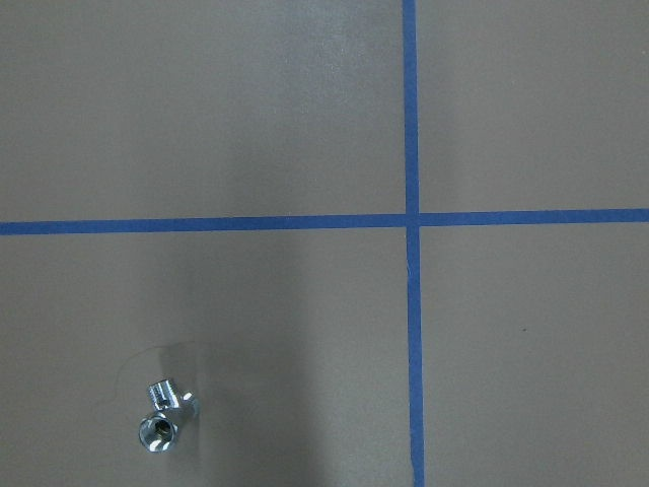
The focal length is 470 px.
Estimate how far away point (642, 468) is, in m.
0.347
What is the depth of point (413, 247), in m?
0.356
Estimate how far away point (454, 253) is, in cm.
35.5
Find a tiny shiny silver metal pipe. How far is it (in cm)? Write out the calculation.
Location: (176, 408)
Opposite edges: (142, 443), (178, 392)
Apparent size = √((178 − 142)² + (443 − 392)²) = 62 px
True size ≈ 4.0 cm
Distance = focal length × true size / apparent size = 470 × 4.0 / 62 = 30.3 cm
